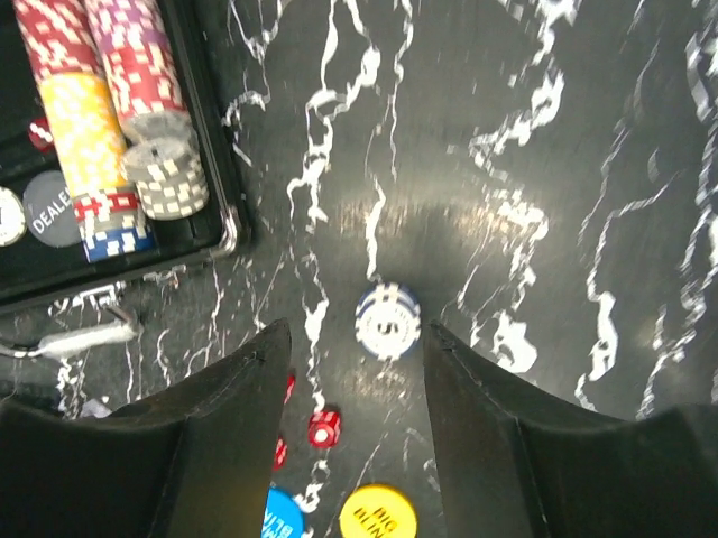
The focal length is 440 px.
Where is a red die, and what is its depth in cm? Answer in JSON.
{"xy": [325, 423], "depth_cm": 27.8}
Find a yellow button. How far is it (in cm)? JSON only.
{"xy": [375, 512], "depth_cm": 29.0}
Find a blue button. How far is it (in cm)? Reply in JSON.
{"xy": [283, 515], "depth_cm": 30.0}
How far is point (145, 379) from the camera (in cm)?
31.1
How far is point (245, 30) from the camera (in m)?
0.276
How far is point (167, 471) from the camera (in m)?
0.057
